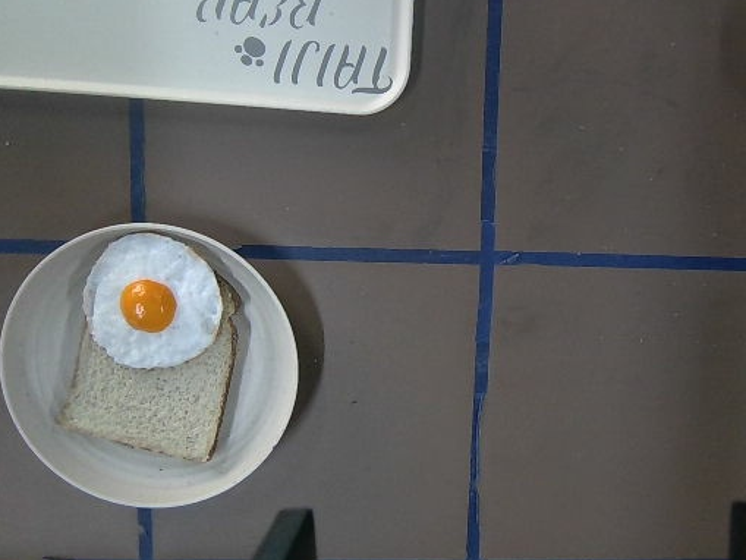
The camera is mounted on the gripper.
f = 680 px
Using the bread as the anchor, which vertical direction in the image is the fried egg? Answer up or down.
up
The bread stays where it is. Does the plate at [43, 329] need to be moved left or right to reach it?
right
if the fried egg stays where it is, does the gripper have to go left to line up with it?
yes
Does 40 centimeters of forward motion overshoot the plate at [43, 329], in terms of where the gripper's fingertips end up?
yes
